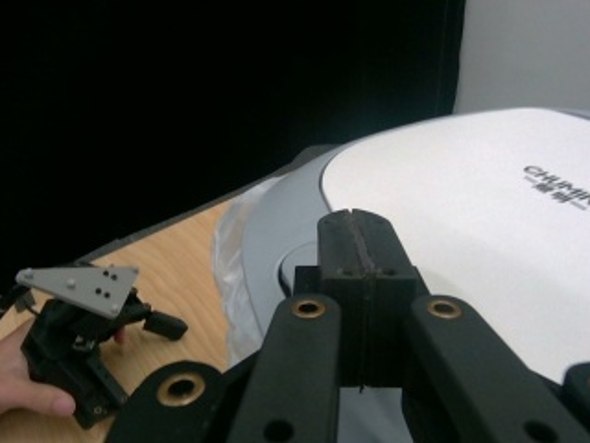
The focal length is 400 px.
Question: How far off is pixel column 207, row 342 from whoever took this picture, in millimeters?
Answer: 423

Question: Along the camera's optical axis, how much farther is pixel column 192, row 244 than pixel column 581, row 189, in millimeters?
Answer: 426

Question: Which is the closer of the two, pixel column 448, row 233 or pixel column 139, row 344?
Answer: pixel column 448, row 233

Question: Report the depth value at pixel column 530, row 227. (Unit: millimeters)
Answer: 127

